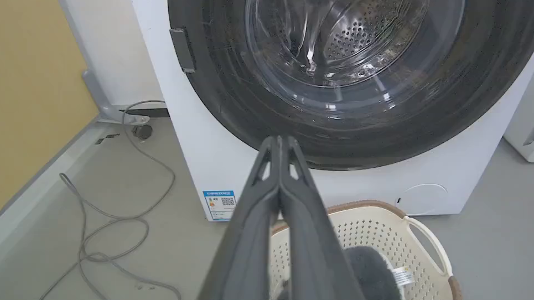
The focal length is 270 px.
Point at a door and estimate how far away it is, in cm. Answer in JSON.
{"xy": [211, 102], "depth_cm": 42.0}
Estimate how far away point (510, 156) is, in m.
0.804
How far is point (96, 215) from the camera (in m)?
0.740
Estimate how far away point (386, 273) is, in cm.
43.9
